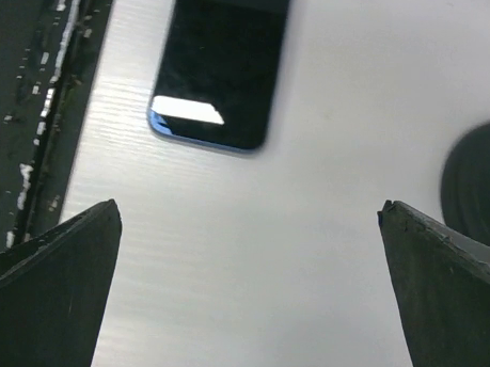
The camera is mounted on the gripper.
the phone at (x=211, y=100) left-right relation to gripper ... left
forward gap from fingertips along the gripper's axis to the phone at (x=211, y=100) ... 11.7cm
